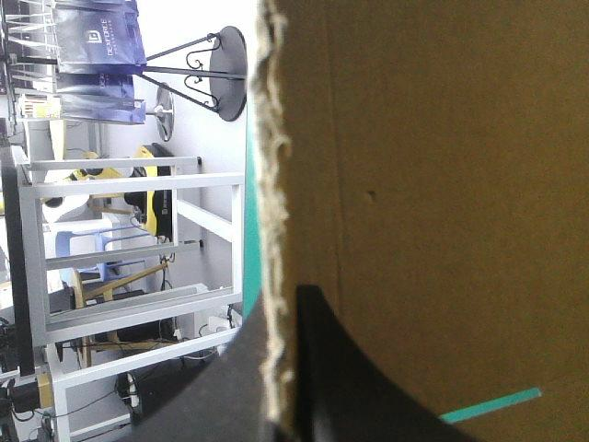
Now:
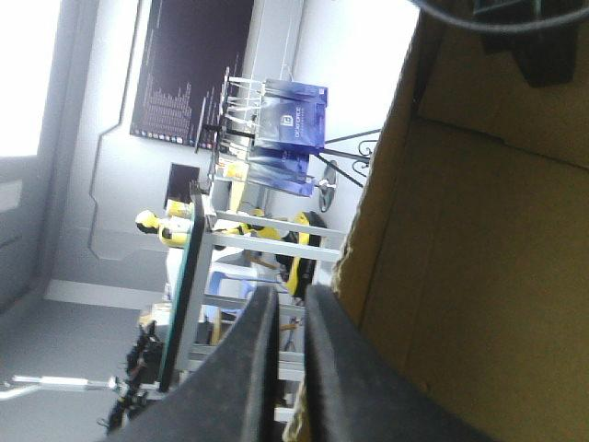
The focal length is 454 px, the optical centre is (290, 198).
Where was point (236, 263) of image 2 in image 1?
[82, 218]
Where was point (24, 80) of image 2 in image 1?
out of view
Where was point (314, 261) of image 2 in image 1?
[169, 193]
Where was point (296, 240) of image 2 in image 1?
[144, 175]
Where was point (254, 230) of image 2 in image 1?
[92, 176]
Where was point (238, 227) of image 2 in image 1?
[71, 176]
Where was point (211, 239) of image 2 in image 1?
[32, 193]
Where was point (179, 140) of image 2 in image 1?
out of view
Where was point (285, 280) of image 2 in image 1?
[143, 221]
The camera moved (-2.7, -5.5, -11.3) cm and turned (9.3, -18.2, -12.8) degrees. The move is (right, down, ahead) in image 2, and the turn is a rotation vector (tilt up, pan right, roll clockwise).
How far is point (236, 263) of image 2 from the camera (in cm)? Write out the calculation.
In image 1: (82, 218)
Lens distortion: small
With the camera's turn undone = (82, 218) rotated by (-9.3, 18.2, 12.8) degrees = (229, 260)
Disparity in x = 229 - 236 = -7 px, too small to triangulate
Depth by eye: about 485.6 cm
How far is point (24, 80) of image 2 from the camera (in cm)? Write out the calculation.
In image 1: out of view, so can't triangulate
Depth by eye: about 390.7 cm
